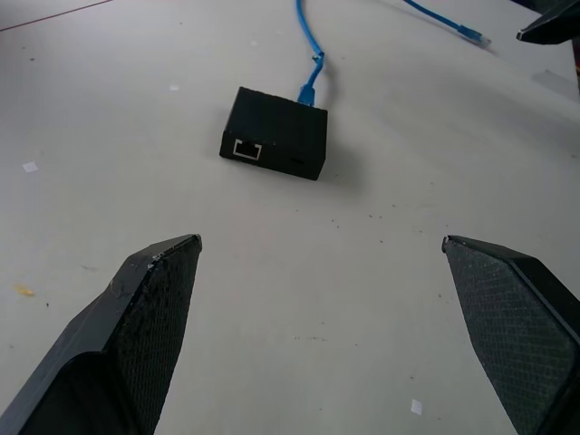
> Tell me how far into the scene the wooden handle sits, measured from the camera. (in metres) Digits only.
Not visible.
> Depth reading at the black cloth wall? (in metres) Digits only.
Not in frame.
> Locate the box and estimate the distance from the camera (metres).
(275,145), 0.192 m
